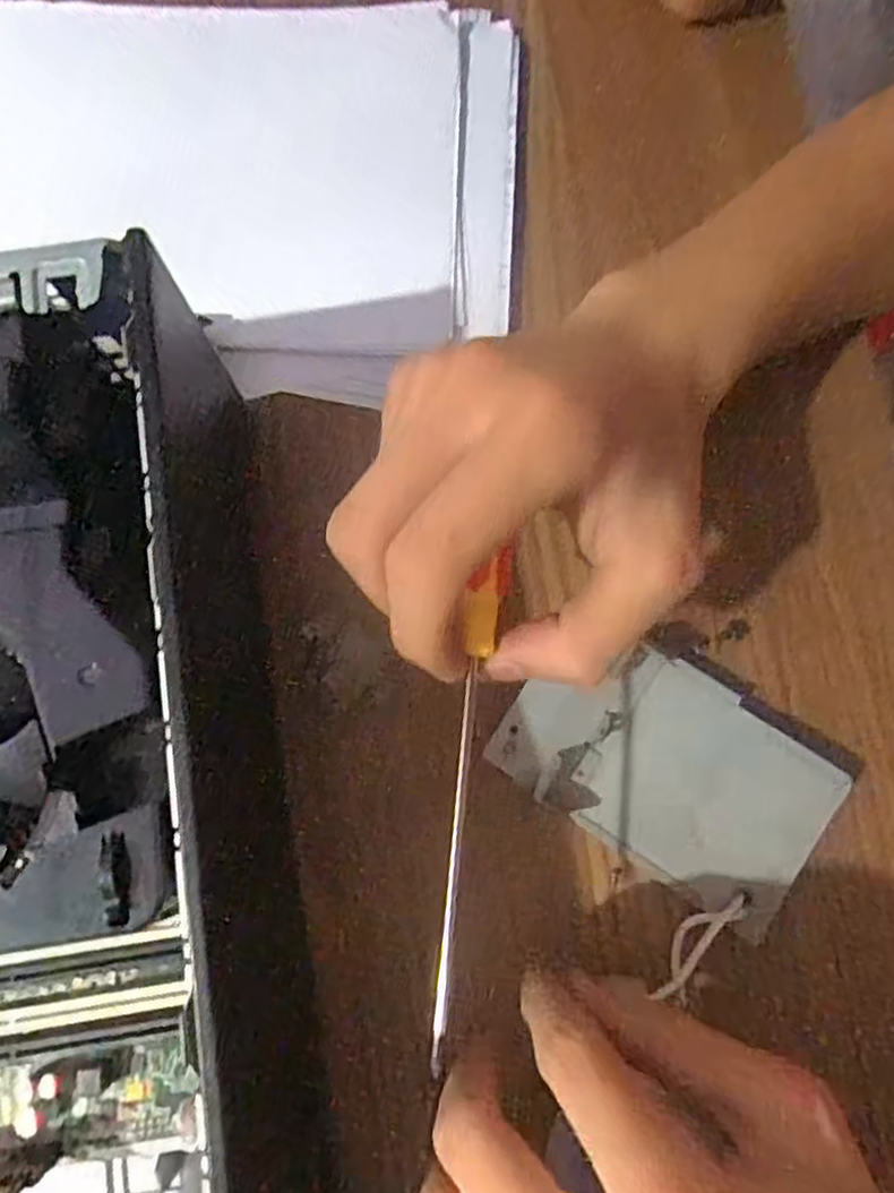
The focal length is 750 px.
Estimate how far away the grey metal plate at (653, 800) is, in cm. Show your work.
Endpoints: (523, 686), (804, 867)
Real size ~ 11.6 cm
Size in pixels = sqrt((804 - 523)**2 + (867 - 686)**2) = 334 px
Depth = focal length * real size / size in pixels = 750 * 11.6 / 334 = 26.0 cm
